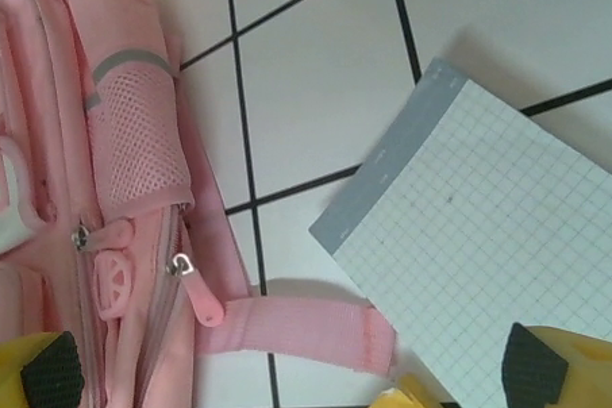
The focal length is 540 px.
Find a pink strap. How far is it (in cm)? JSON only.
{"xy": [343, 334], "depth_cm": 23.0}
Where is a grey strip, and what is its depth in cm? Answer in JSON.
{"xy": [439, 84], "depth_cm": 21.0}
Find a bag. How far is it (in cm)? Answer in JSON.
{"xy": [31, 188], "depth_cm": 30.6}
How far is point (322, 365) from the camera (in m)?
0.234
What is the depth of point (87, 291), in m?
0.279
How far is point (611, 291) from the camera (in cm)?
16.5
